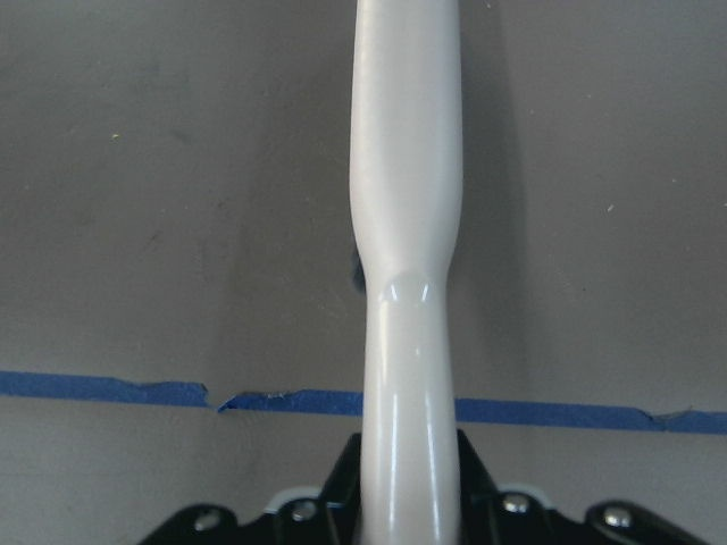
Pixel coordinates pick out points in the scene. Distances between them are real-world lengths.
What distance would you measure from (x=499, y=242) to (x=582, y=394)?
2.95 inches

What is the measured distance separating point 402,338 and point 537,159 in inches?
5.62

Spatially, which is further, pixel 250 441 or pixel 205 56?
pixel 205 56

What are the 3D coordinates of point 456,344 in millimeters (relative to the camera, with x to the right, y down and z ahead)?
(39, 30, 228)

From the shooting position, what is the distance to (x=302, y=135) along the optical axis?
240mm

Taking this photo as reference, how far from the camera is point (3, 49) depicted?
23.9cm

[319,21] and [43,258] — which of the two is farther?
[319,21]

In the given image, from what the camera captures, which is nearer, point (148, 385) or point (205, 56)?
point (148, 385)

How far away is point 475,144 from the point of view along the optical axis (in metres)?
0.244

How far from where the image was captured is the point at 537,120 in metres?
0.248

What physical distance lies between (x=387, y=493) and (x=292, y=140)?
165 millimetres

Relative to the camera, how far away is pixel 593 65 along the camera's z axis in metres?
0.255

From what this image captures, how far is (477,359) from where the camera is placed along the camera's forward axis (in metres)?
0.227

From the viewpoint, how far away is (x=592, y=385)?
0.749ft

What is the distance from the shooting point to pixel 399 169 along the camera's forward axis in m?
0.161

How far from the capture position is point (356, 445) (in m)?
0.144

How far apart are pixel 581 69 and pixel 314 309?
0.172 metres

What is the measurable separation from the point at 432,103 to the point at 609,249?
0.402 ft

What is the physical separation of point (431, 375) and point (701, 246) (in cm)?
17.7

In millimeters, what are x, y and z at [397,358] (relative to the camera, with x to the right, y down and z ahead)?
(9, 22, 140)

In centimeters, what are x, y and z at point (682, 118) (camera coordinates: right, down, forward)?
(15.3, -7.5, 25.3)
